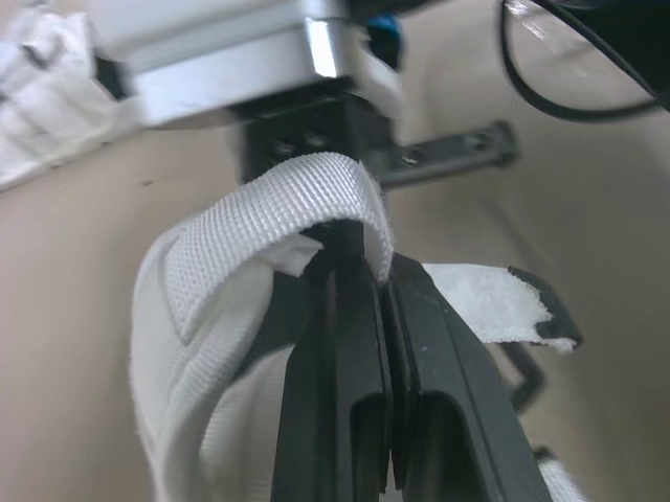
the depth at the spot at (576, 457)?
13 centimetres
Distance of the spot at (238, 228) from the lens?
7 centimetres
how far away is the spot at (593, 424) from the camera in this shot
14 centimetres
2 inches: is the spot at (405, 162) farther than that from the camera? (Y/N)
Y
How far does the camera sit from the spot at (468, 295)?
10 centimetres
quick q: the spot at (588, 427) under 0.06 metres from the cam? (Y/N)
N
